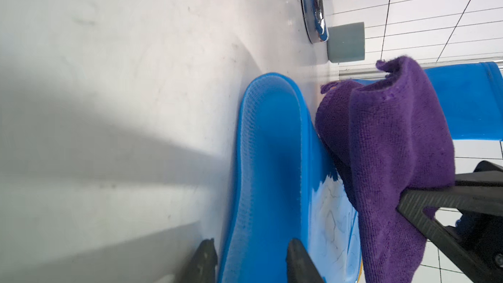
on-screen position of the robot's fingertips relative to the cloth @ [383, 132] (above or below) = below
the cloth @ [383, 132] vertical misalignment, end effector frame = 17 millimetres up
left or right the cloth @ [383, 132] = right
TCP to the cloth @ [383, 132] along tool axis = 53 millimetres
